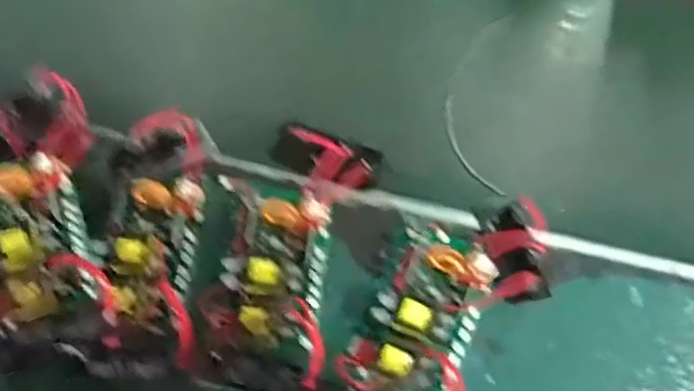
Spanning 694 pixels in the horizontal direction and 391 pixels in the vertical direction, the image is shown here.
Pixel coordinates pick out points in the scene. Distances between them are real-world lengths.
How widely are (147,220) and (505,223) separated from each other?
0.448 metres

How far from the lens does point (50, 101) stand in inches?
31.40

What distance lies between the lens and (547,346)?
76.6 centimetres

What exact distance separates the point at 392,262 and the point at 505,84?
603mm

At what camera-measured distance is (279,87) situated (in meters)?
1.403

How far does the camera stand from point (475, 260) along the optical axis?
0.766 metres

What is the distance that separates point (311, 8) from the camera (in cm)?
130.8

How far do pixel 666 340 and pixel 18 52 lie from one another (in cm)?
135.0

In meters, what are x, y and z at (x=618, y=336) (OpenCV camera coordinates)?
(0.307, 0.162, 0.735)

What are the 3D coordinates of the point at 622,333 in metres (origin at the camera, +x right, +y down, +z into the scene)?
(0.312, 0.158, 0.736)

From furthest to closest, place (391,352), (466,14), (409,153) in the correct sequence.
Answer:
(409,153) → (466,14) → (391,352)

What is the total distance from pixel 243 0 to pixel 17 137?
651mm

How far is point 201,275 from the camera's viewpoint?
758 millimetres

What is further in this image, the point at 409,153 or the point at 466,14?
the point at 409,153

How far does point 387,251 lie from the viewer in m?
0.786

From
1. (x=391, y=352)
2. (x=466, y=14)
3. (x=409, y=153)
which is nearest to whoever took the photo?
(x=391, y=352)

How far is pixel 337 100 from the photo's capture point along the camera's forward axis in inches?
54.99

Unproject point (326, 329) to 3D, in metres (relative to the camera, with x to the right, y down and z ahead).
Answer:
(-0.027, 0.172, 0.807)

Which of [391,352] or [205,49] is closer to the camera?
[391,352]

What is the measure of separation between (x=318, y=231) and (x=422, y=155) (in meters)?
0.594

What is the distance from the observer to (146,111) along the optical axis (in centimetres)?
145.6

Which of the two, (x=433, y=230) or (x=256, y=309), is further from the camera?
(x=433, y=230)

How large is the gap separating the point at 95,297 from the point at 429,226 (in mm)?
404
